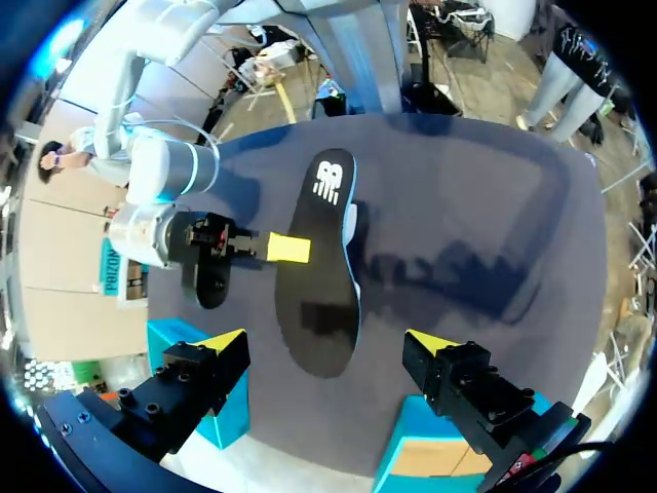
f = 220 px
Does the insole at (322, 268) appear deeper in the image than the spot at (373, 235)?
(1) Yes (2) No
(2)
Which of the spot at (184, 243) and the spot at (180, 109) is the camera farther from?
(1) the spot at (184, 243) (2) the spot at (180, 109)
(2)
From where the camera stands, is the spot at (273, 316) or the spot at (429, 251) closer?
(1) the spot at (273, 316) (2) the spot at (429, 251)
(2)
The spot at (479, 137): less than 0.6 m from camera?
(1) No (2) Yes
(2)
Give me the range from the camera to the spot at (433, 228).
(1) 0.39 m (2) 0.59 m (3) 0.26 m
(1)
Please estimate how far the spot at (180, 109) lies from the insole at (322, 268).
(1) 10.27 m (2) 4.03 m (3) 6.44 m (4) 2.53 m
(4)
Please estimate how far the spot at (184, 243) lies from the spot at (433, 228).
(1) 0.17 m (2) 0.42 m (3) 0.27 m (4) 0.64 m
(2)
